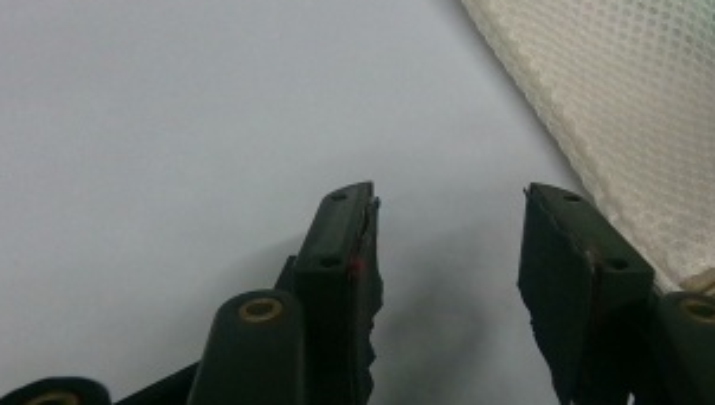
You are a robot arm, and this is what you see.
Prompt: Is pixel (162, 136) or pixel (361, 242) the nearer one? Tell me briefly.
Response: Depth-wise, of pixel (162, 136) and pixel (361, 242), the nearer is pixel (361, 242).

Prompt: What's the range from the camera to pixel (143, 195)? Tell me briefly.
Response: Pixel (143, 195) has a depth from the camera of 142 mm.

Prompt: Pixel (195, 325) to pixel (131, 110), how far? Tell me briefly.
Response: Going straight from pixel (195, 325) to pixel (131, 110) covers 69 mm.

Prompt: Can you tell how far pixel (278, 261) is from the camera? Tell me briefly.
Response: In camera coordinates, pixel (278, 261) has a depth of 132 mm.

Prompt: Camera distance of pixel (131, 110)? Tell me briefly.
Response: Pixel (131, 110) lies at roughly 155 mm from the camera.

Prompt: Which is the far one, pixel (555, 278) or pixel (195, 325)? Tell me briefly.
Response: Of pixel (555, 278) and pixel (195, 325), the one sitting further away is pixel (195, 325).

